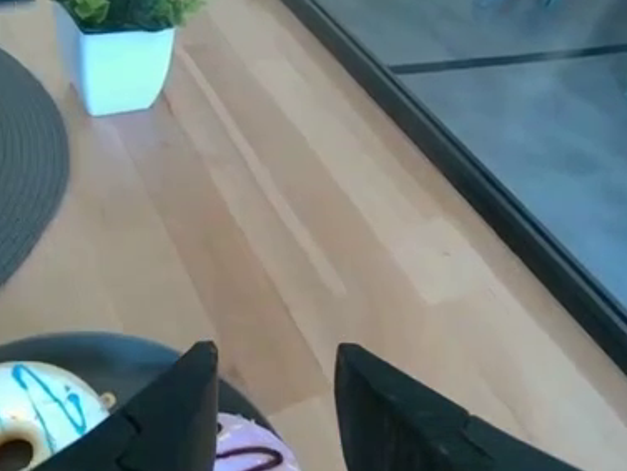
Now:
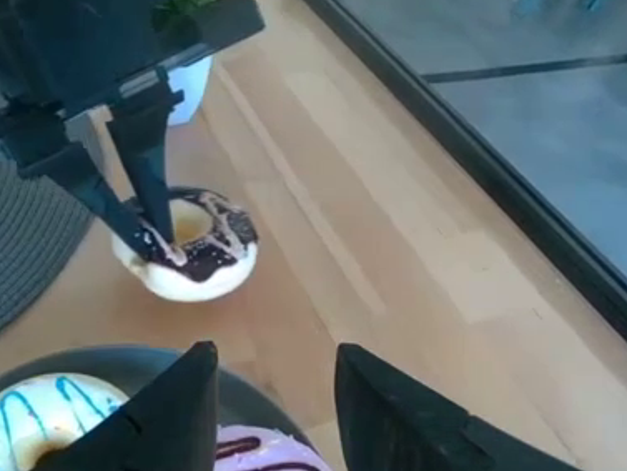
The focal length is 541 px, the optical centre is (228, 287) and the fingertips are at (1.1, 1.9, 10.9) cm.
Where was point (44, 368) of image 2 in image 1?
[1, 357]
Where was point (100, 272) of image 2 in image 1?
[62, 259]
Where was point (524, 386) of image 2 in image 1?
[481, 366]
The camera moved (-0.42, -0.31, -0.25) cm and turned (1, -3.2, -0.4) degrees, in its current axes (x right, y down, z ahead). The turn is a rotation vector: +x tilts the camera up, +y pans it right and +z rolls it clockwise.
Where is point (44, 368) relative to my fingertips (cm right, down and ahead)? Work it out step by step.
Same point in image 1: (1, 357)
Lens distortion: small, but the parallax is too slight for a reliable depth
Depth ≈ 25.0 cm
Right of the camera = (x - centre x) * depth / focal length = (44 - 228) * 25.0 / 541 = -8.5 cm
Down from the camera = (y - centre y) * depth / focal length = (368 - 287) * 25.0 / 541 = 3.7 cm
Offset = (right, down, depth) - fingertips = (-8.5, 3.7, 25.0) - (1.1, 1.9, 10.9) = (-9.6, 1.8, 14.1) cm
Between the fingers? no
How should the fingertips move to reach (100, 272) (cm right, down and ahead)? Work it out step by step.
Same point in image 1: (62, 259)
Lens distortion: small
Corrected for the turn = (62, 259) rotated by (-1, 3.2, 0.4) degrees = (95, 268)
Parallax in x = 95 - 100 = -5 px, too small to triangulate
Depth ≈ 31.8 cm
Right of the camera = (x - centre x) * depth / focal length = (100 - 228) * 31.8 / 541 = -7.5 cm
Down from the camera = (y - centre y) * depth / focal length = (272 - 287) * 31.8 / 541 = -0.9 cm
Offset = (right, down, depth) - fingertips = (-7.5, -0.9, 31.8) - (1.1, 1.9, 10.9) = (-8.6, -2.8, 20.9) cm
Between the fingers? no
